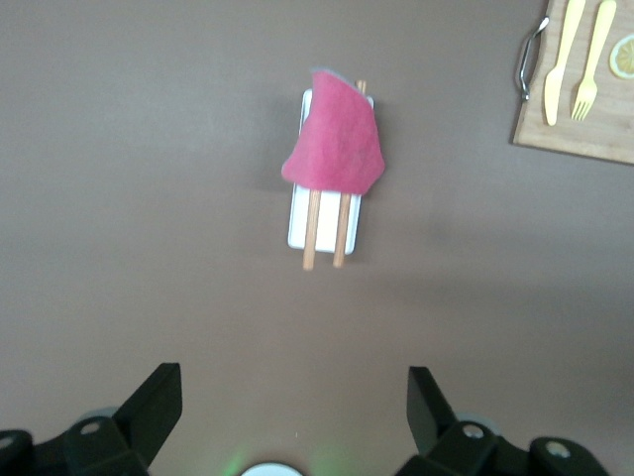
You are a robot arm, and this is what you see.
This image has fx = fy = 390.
Measured from the camera, point [273, 375] is 26.2 in away.
Point [260, 103] sits 23.0 in from the camera.
The camera's distance to point [46, 315] comes out to 25.8 in.
The 3D distance between point [46, 315] and point [273, 375] comes to 16.0 in.
